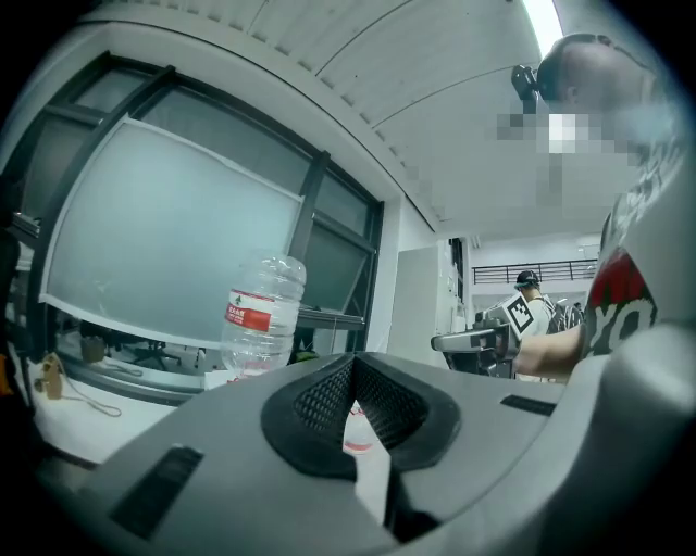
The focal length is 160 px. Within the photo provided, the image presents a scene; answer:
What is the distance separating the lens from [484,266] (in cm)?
684.5

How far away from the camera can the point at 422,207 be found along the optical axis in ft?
7.235

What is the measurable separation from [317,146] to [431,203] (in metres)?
1.845

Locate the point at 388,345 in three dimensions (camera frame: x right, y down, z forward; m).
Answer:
(0.372, 0.646, 1.452)

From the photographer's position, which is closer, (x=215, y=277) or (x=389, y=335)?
(x=215, y=277)

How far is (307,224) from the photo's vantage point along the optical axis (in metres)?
1.222

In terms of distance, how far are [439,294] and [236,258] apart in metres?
1.578

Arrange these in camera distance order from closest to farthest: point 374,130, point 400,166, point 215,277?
point 215,277
point 374,130
point 400,166

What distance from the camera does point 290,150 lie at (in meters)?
1.261

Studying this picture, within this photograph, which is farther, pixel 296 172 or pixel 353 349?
pixel 353 349

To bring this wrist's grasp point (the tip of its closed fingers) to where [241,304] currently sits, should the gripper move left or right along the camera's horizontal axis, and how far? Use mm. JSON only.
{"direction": "left", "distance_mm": 321}

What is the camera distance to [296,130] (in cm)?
115.5

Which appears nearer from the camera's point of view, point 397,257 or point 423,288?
point 423,288

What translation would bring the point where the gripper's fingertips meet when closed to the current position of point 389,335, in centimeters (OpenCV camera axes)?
(37.6, 49.4, 136.7)

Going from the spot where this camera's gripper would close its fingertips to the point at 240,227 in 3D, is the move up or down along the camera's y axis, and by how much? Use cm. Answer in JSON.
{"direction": "up", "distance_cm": 38.8}

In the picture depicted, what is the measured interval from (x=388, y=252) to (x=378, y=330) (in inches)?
32.79

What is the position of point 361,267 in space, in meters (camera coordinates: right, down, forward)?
(0.142, -0.106, 1.848)

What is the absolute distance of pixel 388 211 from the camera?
192.9 cm

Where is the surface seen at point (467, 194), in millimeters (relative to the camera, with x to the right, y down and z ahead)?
(1633, -1141, 1857)

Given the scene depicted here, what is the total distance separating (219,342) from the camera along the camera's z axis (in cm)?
84.6

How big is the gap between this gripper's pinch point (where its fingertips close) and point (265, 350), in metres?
0.459

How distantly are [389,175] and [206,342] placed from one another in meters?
2.238

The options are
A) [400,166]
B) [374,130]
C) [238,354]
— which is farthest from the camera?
[400,166]

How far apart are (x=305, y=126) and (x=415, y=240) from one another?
1768 mm

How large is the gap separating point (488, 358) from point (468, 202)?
2639 mm

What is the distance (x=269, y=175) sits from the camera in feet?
3.728

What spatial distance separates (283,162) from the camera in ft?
4.002
